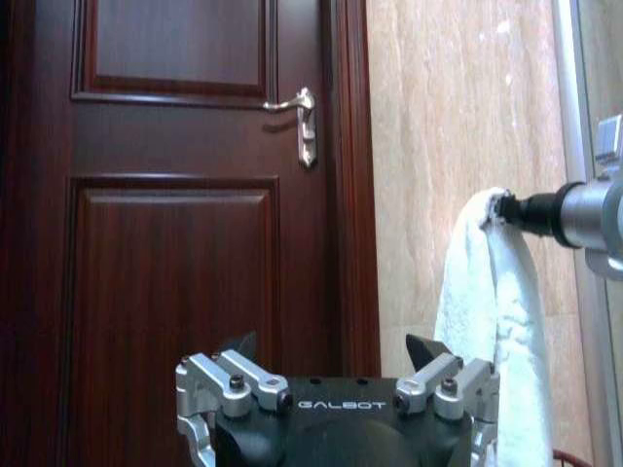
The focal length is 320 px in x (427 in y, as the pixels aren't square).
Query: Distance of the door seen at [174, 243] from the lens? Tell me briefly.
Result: 68.9 centimeters.
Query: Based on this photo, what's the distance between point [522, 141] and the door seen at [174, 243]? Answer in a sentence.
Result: That's roughly 82.0 centimeters.
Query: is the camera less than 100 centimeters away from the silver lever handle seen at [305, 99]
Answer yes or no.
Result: yes
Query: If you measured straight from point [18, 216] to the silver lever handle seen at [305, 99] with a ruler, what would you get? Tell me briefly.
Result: Around 63.1 centimeters, point to point.
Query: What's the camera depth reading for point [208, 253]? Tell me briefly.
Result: Somewhere near 69.9 centimeters.
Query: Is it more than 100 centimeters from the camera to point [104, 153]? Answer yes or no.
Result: no
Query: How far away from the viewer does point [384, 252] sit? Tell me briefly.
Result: Roughly 66.2 centimeters from the viewpoint.
